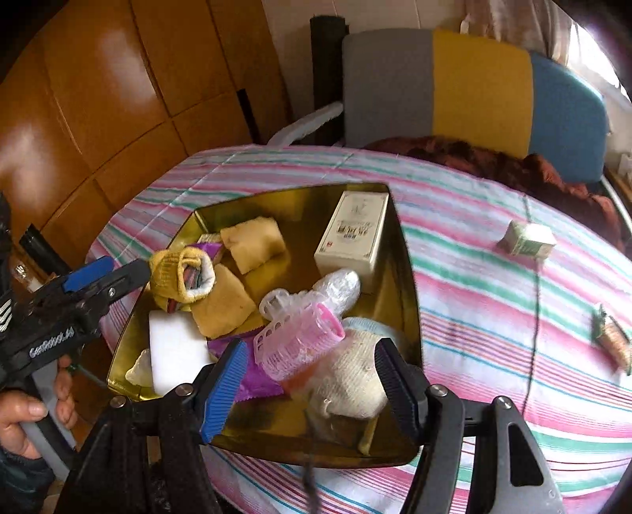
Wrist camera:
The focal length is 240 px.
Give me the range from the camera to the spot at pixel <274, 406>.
18.5 centimeters.
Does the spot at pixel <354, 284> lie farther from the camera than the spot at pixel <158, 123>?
No.
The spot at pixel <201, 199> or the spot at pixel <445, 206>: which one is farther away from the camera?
The spot at pixel <201, 199>.
